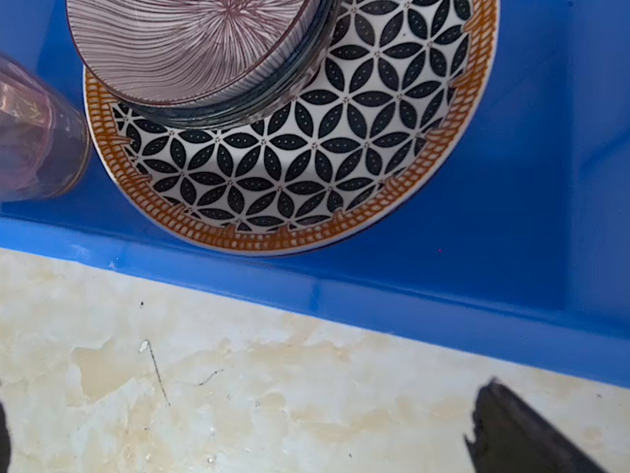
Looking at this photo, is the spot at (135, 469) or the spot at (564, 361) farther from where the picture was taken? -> the spot at (135, 469)
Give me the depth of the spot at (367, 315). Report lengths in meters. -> 0.160 m
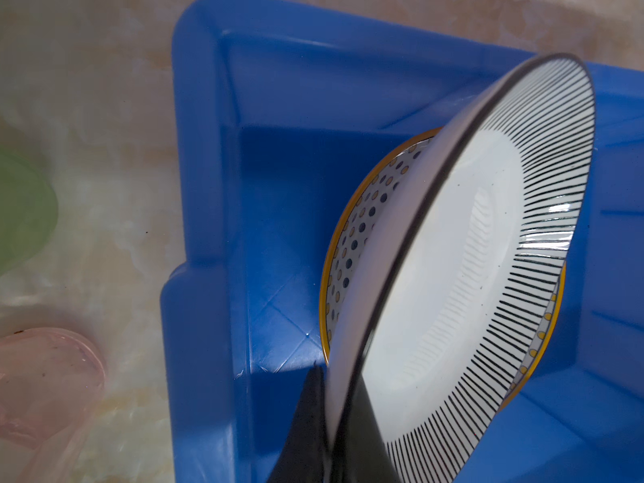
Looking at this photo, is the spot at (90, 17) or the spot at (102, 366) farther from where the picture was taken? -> the spot at (102, 366)
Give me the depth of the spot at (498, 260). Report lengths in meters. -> 0.186 m
